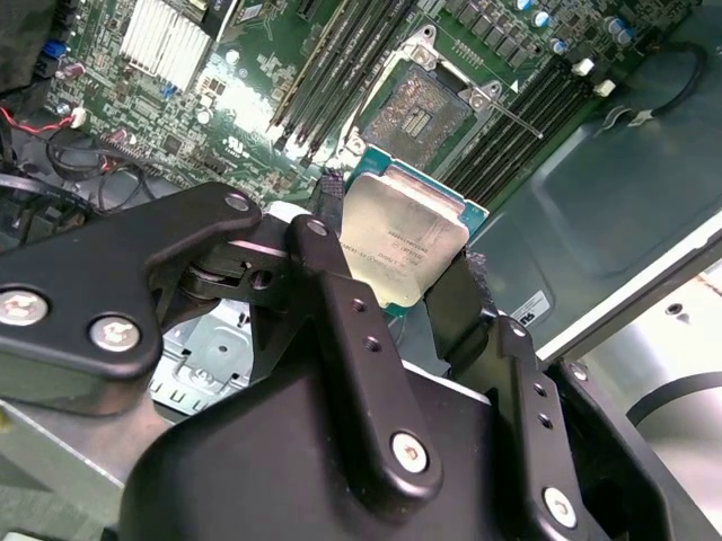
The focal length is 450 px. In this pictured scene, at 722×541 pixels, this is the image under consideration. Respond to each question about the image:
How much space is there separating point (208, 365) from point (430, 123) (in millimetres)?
233

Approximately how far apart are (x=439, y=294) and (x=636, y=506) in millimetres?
80

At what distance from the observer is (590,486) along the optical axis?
95mm

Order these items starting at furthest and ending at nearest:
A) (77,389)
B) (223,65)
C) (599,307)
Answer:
1. (223,65)
2. (599,307)
3. (77,389)

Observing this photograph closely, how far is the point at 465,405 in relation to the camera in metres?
0.090

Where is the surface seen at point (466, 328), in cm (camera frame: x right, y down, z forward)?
(3.1, 1.8, 13.0)

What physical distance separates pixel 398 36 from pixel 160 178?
20.6cm

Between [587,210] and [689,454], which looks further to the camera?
[689,454]

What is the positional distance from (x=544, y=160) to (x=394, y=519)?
11.99 inches

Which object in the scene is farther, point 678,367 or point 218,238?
point 678,367

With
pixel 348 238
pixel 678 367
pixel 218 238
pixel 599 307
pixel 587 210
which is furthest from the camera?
pixel 678 367

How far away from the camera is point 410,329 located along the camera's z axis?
36.1 centimetres

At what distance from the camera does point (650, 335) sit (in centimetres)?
35.8

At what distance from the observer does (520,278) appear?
0.274m

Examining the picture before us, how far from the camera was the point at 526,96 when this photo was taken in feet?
0.950

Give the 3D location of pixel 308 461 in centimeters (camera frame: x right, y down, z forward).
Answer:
(-0.7, 2.6, 6.1)

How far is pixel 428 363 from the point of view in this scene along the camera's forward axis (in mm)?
312

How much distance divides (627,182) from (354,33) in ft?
0.591

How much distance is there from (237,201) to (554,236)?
219 millimetres

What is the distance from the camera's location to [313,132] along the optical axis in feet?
1.005

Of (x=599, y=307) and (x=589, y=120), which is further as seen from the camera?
(x=589, y=120)

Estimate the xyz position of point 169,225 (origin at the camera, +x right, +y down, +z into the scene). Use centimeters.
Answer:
(-3.6, -0.8, 8.6)

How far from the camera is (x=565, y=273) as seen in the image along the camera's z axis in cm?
24.3
